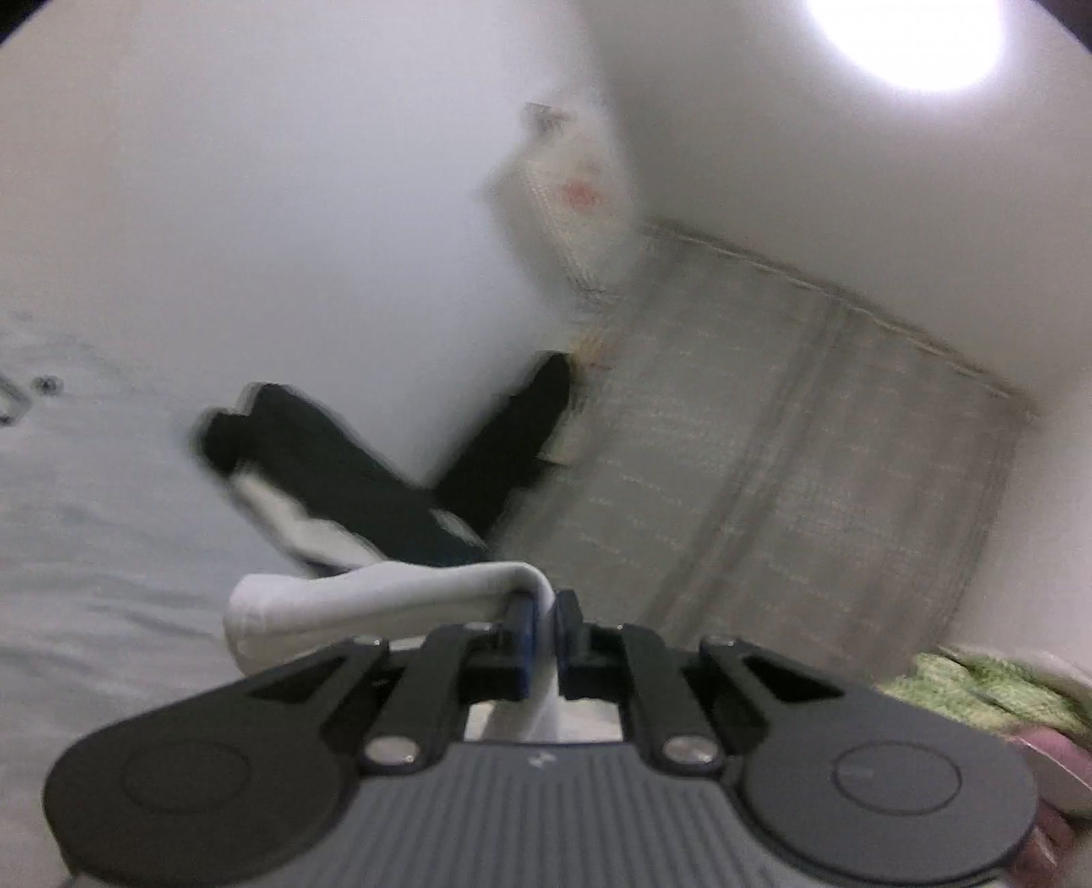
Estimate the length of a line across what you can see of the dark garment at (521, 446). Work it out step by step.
Actual span ≈ 35.2 cm
Endpoints: (489, 418), (544, 466)
Span in pixels = √((544 − 489)² + (466 − 418)²) = 73 px
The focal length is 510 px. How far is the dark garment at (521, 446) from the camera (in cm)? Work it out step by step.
Depth = focal length × actual span / span in pixels = 510 × 35.2 / 73 = 245.9 cm
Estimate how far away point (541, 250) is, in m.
2.257
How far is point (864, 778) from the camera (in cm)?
4.7
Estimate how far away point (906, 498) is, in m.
1.921
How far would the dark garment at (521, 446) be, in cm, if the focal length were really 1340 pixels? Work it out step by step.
Depth = focal length × actual span / span in pixels = 1340 × 35.2 / 73 = 646.1 cm
